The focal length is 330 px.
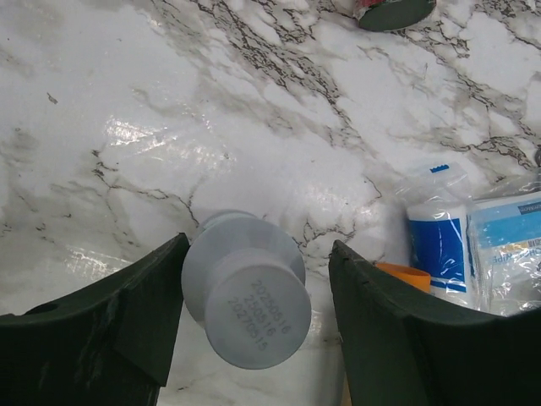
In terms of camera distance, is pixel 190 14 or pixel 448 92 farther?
pixel 448 92

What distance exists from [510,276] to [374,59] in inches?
5.99

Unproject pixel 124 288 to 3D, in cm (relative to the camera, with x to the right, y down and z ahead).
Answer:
(-4.0, 2.2, 9.0)

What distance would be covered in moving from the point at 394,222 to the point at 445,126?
67 mm

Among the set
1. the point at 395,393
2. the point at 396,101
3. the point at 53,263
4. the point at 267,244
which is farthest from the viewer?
the point at 396,101

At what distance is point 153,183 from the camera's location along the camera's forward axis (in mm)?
174

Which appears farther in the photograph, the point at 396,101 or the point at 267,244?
the point at 396,101

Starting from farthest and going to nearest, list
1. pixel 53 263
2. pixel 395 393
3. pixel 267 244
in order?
pixel 53 263, pixel 267 244, pixel 395 393

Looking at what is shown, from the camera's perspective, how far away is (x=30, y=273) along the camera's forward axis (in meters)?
0.166

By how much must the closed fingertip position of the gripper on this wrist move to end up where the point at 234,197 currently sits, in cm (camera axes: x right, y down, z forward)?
(-1.5, -2.4, 3.2)

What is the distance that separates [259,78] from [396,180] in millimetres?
99

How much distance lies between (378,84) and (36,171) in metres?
0.190

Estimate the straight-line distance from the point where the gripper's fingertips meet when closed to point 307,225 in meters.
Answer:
0.048

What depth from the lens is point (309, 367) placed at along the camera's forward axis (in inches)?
7.59

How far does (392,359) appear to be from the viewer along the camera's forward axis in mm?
71

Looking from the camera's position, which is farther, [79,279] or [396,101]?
[396,101]

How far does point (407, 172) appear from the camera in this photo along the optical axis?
19.8 cm

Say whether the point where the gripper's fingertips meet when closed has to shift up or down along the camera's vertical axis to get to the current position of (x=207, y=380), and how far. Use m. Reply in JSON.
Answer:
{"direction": "down", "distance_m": 0.078}

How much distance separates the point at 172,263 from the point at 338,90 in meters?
0.132

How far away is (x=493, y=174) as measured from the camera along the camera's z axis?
0.684ft

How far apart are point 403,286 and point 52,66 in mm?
187

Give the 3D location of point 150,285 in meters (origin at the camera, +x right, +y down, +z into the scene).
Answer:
(-0.038, 0.025, 0.103)

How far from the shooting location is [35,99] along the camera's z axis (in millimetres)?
163

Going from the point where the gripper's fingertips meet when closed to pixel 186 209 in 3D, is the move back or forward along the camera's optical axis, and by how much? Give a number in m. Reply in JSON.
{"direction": "forward", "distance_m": 0.028}

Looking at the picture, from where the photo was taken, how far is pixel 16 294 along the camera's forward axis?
0.165 meters

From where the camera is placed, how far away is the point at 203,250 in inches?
4.55

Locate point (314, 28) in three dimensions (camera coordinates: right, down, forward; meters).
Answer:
(0.024, -0.101, 0.185)
